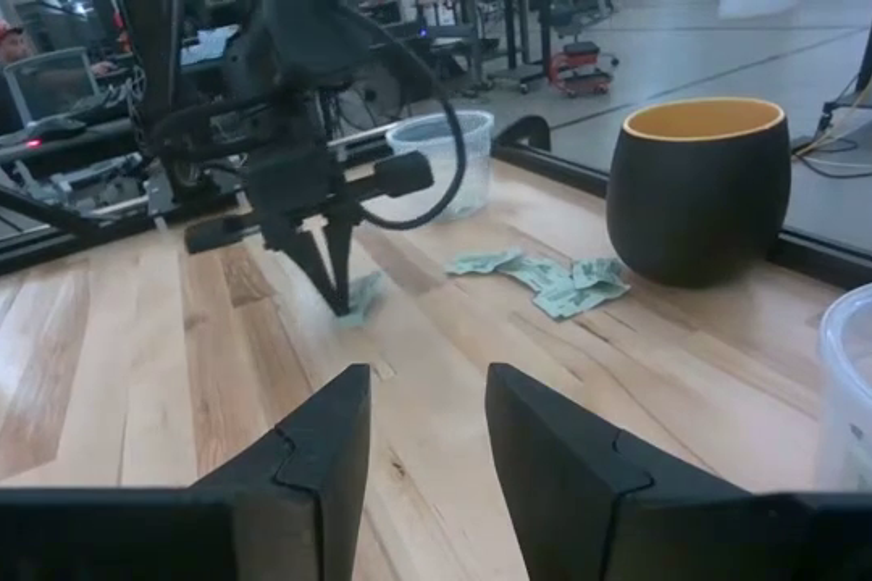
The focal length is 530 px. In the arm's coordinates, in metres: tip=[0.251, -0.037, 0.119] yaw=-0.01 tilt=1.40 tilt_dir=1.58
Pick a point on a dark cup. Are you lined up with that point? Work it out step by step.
Dark cup: at (698, 186)
Where the gripper would land if lowered vertically: below the image
Error right in the image ≈ 0.169 m
Error up in the image ≈ 0.208 m
Image right, in the arm's axes = (cos(yaw), sin(yaw)) = (cos(-0.01), sin(-0.01)) = (1.000, -0.010)
Image up, in the arm's axes = (-sin(yaw), cos(yaw)) = (0.010, 1.000)
Move = error right · image right + error up · image up = 0.169 · (1.000, -0.010) + 0.208 · (0.010, 1.000) = (0.171, 0.206) m
Target = tip + move = (0.251, -0.037) + (0.171, 0.206) = (0.422, 0.169) m
Distance to move = √(0.171² + 0.206²) = 0.268 m
Lined up (within 0.02 m)? 0.268 ≥ 0.02, so no
